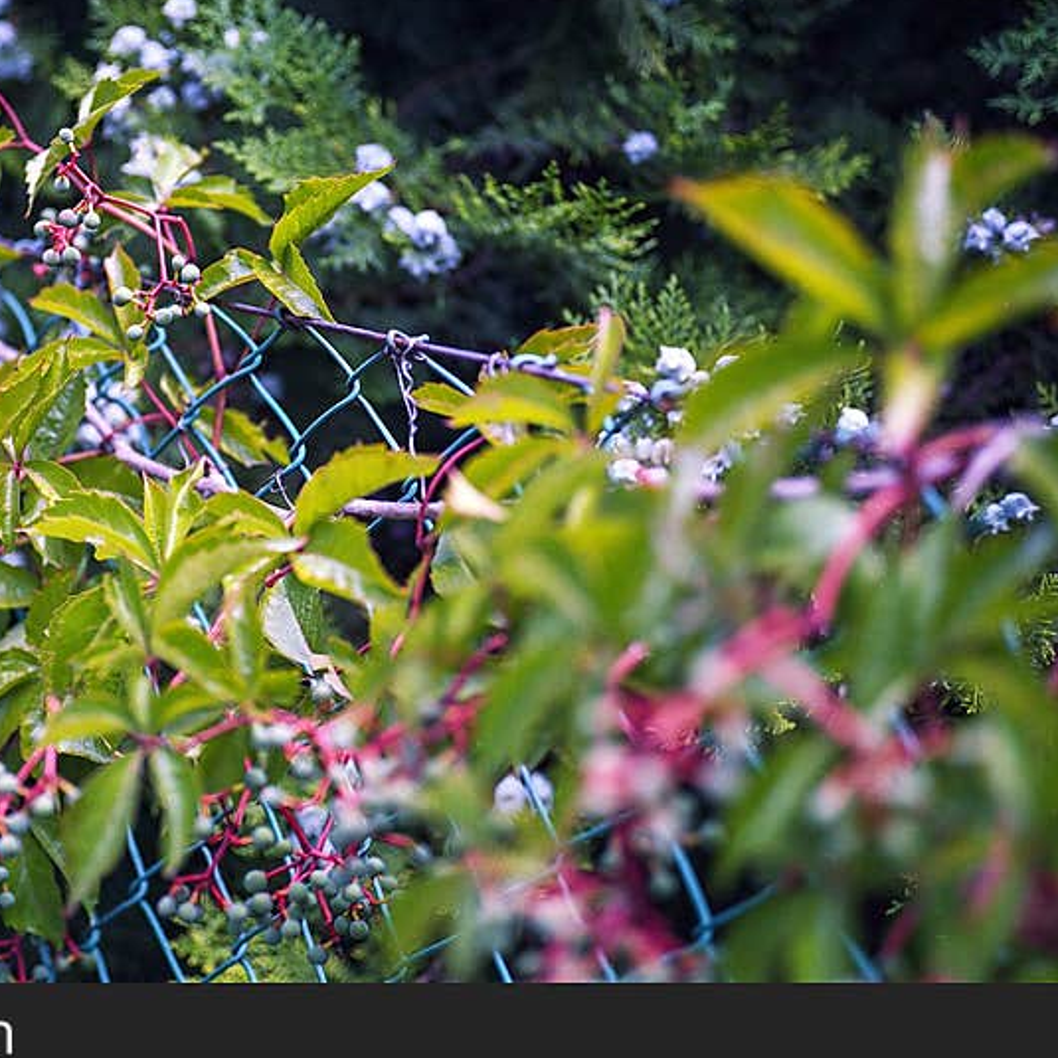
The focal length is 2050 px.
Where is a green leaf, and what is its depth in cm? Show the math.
Location: (795, 242)
Endpoints: (681, 180), (882, 301)
Size in the image = √((882 − 681)² + (301 − 180)²) = 235 px
Real size ≈ 8.0 cm
Depth = focal length × real size ÷ size in the image = 2050 × 8.0 ÷ 235 = 69.8 cm
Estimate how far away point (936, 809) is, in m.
0.69
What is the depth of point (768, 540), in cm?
70.6
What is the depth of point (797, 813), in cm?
69.7
